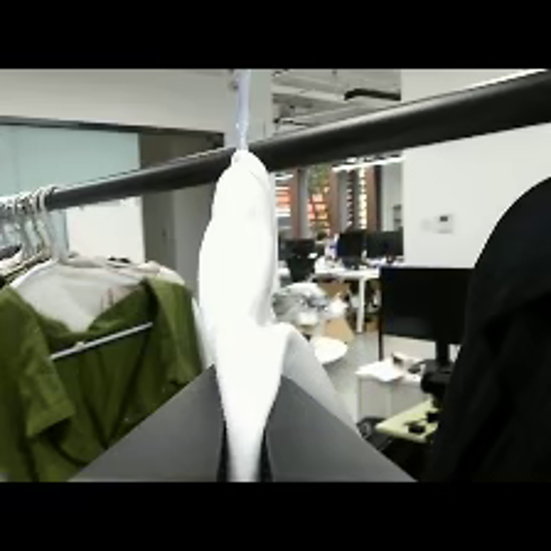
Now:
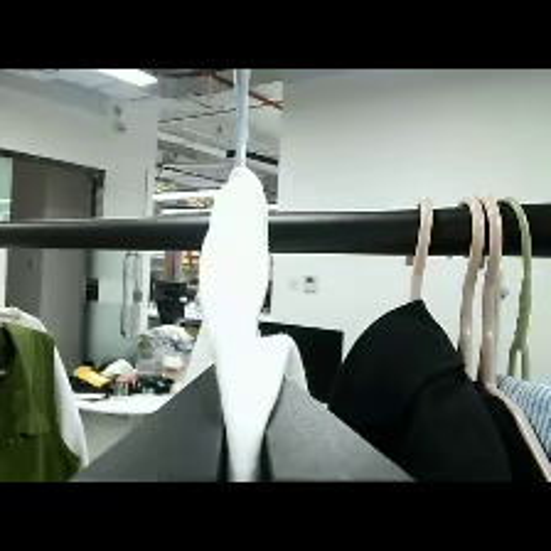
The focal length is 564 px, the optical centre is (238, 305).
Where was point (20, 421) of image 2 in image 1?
[170, 369]
